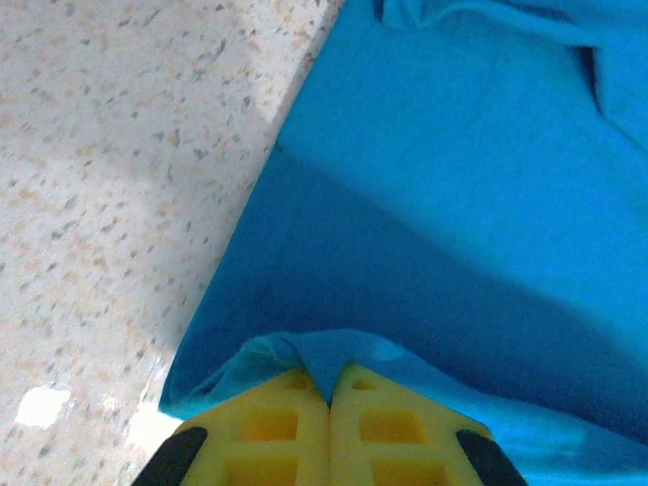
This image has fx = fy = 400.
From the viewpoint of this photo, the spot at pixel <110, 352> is 5.7 in away.
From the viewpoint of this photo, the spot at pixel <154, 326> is 5.8 in away.
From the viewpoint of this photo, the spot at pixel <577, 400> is 7.7 in away.
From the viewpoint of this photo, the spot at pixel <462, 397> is 5.7 in away.
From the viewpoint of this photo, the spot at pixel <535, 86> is 6.7 in away.
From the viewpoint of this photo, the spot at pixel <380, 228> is 6.4 in away.
